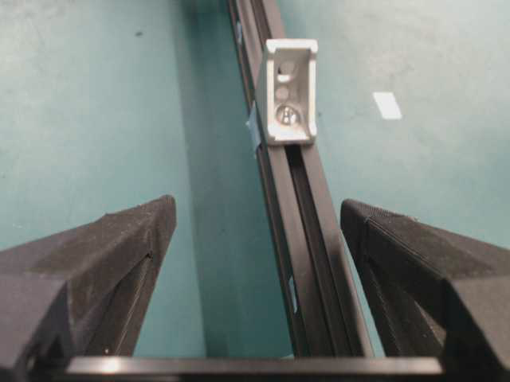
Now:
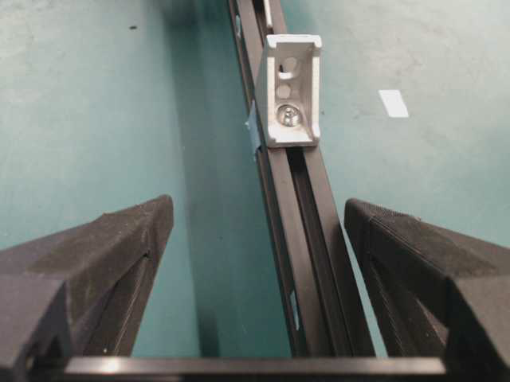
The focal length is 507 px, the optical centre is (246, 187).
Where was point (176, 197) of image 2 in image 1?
[180, 197]
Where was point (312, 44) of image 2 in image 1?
[309, 49]
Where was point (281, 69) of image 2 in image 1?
[280, 72]
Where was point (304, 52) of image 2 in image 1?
[301, 56]
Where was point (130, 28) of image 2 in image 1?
[136, 34]
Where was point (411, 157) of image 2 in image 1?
[404, 156]
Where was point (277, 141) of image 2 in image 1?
[276, 139]
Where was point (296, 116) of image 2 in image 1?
[293, 116]
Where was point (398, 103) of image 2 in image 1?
[392, 105]
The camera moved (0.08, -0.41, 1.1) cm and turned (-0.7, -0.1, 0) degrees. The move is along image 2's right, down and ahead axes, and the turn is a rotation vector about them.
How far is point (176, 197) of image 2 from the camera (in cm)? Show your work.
Match in image 1: (180, 197)
Lens distortion: small
Without the rotation = (180, 197) rotated by (0.7, 0.1, 0) degrees = (181, 191)
Disparity in y = 191 - 197 = -6 px, too small to triangulate
Depth by eye ≈ 20.3 cm
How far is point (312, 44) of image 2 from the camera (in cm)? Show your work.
Match in image 1: (309, 49)
Lens distortion: small
Without the rotation = (309, 49) rotated by (0.7, 0.1, 0) degrees = (310, 42)
Disparity in x = 310 - 312 = -2 px, too small to triangulate
Depth by eye ≈ 17.0 cm
